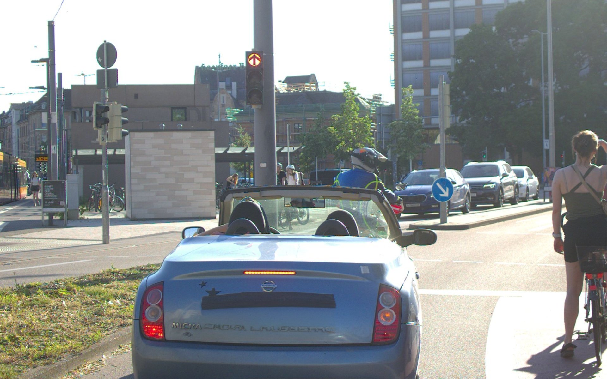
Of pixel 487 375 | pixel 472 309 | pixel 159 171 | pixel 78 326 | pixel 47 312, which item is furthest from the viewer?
pixel 159 171

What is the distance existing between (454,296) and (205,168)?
73.1 feet

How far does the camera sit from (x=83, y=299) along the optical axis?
1143 cm

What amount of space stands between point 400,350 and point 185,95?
67.5 m

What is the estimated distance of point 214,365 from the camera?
5714mm

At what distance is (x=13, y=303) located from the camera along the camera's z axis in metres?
10.8

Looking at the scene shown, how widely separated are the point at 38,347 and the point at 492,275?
8481 mm

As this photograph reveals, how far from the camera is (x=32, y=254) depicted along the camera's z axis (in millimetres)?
21482

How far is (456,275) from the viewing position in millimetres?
15576

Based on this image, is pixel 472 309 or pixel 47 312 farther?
pixel 472 309

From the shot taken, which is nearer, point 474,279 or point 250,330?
point 250,330

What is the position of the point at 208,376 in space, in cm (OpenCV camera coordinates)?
(-49, 100, 572)

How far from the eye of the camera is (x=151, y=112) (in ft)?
236

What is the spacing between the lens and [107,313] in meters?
10.4

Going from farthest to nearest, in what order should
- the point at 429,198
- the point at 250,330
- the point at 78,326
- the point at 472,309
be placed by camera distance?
the point at 429,198
the point at 472,309
the point at 78,326
the point at 250,330

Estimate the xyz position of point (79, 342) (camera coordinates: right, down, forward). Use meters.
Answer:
(-1.82, 1.28, 8.90)

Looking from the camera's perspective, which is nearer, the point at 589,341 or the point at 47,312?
the point at 589,341

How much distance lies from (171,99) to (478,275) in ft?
191

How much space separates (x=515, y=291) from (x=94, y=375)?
7025 mm

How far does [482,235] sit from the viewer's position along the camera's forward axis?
78.5ft

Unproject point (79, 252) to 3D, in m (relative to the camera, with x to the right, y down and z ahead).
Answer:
(-4.53, 1.36, 22.12)

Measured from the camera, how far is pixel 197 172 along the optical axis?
34.8m

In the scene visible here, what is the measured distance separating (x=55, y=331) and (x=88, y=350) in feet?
3.06
